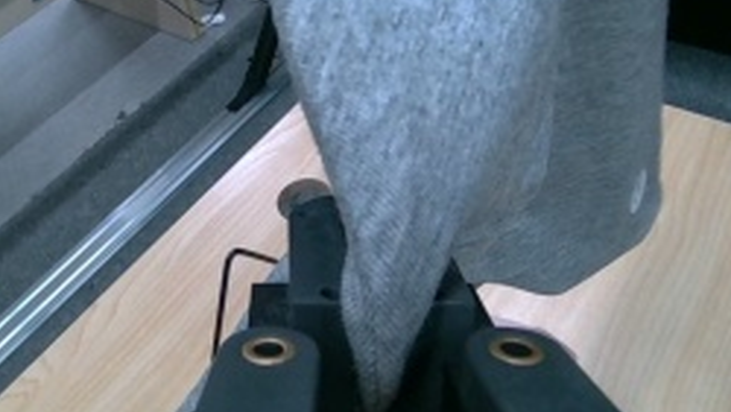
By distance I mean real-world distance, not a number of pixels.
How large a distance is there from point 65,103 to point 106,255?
55.2 centimetres

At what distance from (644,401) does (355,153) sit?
0.409 m

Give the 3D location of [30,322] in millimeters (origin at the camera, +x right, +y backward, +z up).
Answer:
(-664, -1185, -233)

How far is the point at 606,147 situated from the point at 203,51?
165.4 cm

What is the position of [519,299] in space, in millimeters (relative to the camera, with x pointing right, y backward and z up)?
(109, -474, -68)

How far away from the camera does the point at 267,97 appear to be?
1546 mm

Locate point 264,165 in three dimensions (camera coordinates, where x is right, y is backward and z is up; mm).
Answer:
(-95, -583, 38)

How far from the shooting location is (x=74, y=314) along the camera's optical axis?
3.918 ft

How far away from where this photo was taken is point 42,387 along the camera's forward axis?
455 mm

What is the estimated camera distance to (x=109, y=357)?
46.8 centimetres

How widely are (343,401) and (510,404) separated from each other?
0.025 meters

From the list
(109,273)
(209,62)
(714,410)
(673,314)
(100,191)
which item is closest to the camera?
(714,410)

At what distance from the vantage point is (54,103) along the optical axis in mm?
1602

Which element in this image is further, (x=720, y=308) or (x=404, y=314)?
(x=720, y=308)

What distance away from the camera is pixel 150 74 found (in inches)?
64.61

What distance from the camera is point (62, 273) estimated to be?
1.250m

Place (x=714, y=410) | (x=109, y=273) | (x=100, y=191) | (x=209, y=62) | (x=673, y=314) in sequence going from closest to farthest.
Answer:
(x=714, y=410) < (x=673, y=314) < (x=109, y=273) < (x=100, y=191) < (x=209, y=62)

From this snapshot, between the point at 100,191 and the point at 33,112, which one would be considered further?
the point at 33,112

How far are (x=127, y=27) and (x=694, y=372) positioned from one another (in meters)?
1.753

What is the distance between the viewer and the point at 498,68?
0.077 meters

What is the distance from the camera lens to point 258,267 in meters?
0.509

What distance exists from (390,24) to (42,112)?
175.0cm

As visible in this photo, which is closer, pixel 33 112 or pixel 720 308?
pixel 720 308
